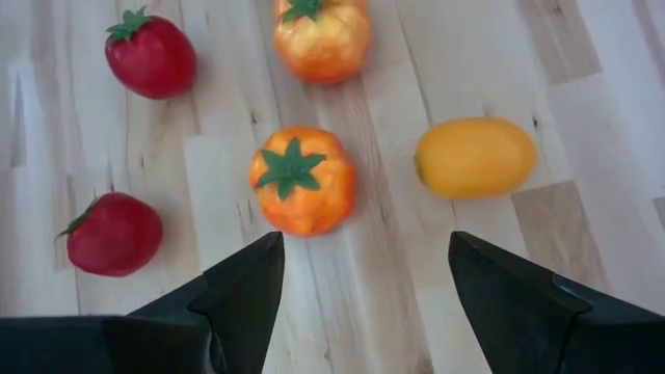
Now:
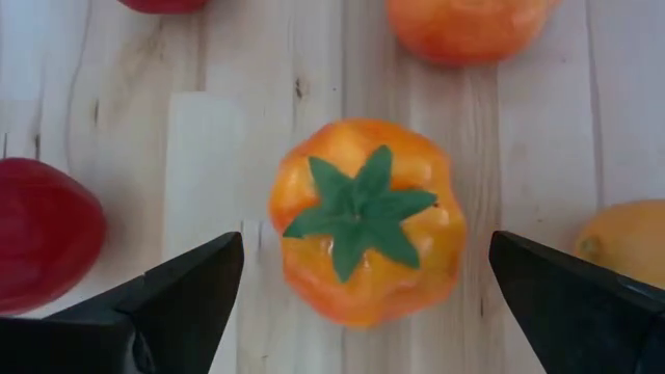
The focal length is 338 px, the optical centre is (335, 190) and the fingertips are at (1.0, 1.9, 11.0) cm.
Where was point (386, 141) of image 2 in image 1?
[297, 134]
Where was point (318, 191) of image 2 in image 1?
[268, 165]
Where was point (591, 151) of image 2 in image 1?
[422, 109]
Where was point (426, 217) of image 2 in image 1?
[323, 165]
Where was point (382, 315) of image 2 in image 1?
[314, 220]
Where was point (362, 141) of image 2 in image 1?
[285, 137]
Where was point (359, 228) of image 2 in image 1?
[290, 177]
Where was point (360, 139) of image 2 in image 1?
[284, 136]
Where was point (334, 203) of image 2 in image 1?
[276, 169]
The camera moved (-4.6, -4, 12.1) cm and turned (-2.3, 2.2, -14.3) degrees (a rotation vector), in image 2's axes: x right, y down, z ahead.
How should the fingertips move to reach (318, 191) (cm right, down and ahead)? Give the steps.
Same point in image 1: (268, 165)
Lens distortion: small
Without the rotation = (268, 165) rotated by (2.3, -2.2, 14.3) degrees = (264, 134)
Disparity in y = 134 − 191 = -57 px
Pixels from centre = 134 − 190 = -56 px
Depth = (focal length × move down − pixels from centre × move ahead) ÷ disparity = (338 × (-4) − (-56) × 12.1) ÷ (-57) = (-1352 − (-677.6)) ÷ (-57) = -674.4 ÷ (-57) = 11.8 cm
Right of the camera = (x − centre x) × depth ÷ focal length = (318 − 335) × 11.8 ÷ 338 = -0.6 cm
Down from the camera = (y − centre y) × depth ÷ focal length = (191 − 190) × 11.8 ÷ 338 = 0.0 cm
From the fingertips = (right, down, depth) − fingertips = (-0.6, 0.0, 11.8) − (1.0, 1.9, 11.0) = (-1.6, -1.9, 0.8) cm
Would closing now pinch that exact spot? maybe
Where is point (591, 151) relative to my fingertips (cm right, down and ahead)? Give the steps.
Same point in image 1: (422, 109)
Lens distortion: small
Without the rotation = (422, 109) rotated by (2.3, -2.2, 14.3) degrees = (428, 118)
Disparity in x = 428 − 591 = -163 px
Pixels from centre = 428 − 335 = 93 px
Depth = (focal length × move right − pixels from centre × move ahead) ÷ disparity = (338 × (-4.6) − 93 × 12.1) ÷ (-163) = (-1554.8 − 1125.3) ÷ (-163) = -2680.1 ÷ (-163) = 16.4 cm
Right of the camera ≈ 12.6 cm
Down from the camera ≈ -2.0 cm
From the fingertips = (right, down, depth) − fingertips = (12.6, -2.0, 16.4) − (1.0, 1.9, 11.0) = (11.6, -3.9, 5.4) cm
Would closing now pinch that exact spot? no
